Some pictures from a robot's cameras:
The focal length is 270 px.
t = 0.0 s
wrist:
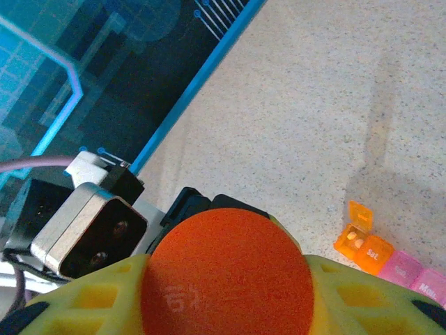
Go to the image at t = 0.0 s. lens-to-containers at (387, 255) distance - 294 mm.
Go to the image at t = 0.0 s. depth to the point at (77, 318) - 58 mm.
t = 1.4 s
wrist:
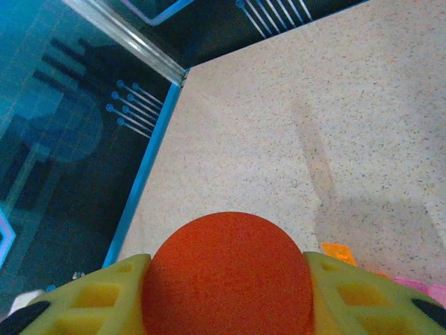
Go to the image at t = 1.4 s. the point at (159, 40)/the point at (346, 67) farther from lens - The point at (159, 40).
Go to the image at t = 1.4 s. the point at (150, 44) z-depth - 744 mm.
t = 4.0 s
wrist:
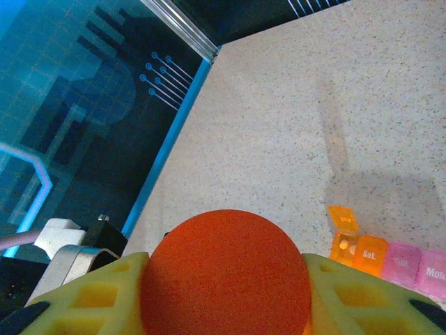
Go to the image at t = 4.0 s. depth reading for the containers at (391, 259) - 266 mm.
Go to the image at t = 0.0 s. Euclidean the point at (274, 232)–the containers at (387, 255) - 275 mm.
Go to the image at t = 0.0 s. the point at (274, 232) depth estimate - 84 mm.
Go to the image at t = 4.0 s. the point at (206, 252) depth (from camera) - 80 mm.
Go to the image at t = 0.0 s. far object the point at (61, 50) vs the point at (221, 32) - The point at (221, 32).
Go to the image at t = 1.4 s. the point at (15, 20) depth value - 561 mm.
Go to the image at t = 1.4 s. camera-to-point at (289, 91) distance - 478 mm.
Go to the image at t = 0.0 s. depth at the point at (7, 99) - 557 mm.
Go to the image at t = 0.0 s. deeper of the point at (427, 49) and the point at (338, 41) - The point at (338, 41).
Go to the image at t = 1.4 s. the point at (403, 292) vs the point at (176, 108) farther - The point at (176, 108).
